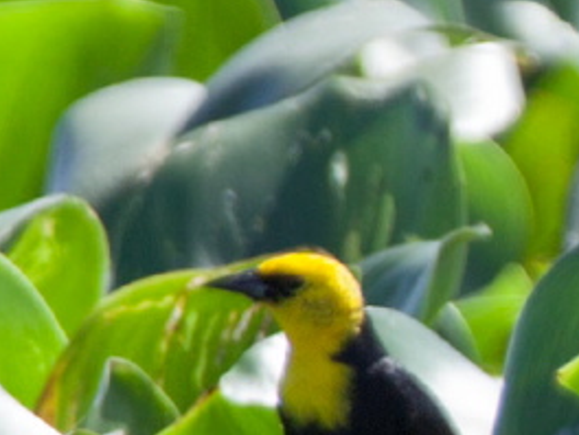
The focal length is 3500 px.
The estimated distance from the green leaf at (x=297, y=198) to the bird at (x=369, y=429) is 0.14 m.
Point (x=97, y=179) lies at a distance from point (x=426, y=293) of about 0.14 m.
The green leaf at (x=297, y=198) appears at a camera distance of 1.30 m.
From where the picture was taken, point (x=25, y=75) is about 1.36 m away.
